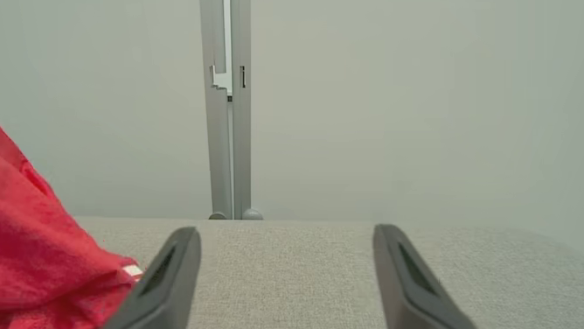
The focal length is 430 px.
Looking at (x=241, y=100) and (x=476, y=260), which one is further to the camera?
(x=241, y=100)

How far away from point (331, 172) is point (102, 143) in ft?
1.361

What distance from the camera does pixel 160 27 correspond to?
2.316 feet

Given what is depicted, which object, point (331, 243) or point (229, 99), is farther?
point (229, 99)

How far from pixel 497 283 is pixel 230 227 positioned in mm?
277

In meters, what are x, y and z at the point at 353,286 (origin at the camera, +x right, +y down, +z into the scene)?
(0.054, 0.107, 0.373)

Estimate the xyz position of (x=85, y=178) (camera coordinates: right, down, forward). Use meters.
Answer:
(-0.382, 0.025, 0.779)

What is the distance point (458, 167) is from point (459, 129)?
2.78 inches

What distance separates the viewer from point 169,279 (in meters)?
0.088

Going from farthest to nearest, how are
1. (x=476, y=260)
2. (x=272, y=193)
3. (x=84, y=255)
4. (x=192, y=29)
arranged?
(x=272, y=193)
(x=192, y=29)
(x=476, y=260)
(x=84, y=255)

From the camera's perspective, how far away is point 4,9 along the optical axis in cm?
69.1

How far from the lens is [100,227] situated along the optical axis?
0.469m

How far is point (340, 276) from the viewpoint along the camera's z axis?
0.386 metres

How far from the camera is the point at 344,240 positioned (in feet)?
1.525

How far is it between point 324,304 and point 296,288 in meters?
0.031

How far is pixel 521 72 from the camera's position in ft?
2.412

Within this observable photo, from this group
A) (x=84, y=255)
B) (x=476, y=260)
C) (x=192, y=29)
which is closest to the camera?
(x=84, y=255)

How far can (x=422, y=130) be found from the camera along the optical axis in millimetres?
768

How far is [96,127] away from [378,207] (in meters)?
0.532

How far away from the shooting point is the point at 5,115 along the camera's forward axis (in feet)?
2.430

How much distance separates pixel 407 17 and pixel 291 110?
0.233 m

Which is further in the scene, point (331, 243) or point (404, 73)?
point (404, 73)

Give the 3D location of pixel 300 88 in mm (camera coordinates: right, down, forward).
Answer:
(13, -126, 748)
